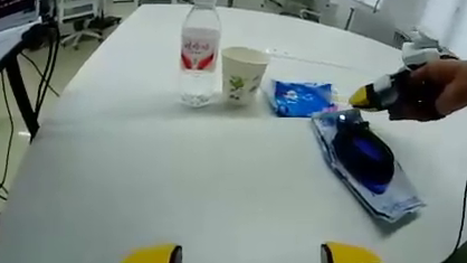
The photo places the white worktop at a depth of 0.22 metres.
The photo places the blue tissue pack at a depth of 0.42 metres.
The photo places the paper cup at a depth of 0.34 metres.
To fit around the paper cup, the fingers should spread 0.06 metres.
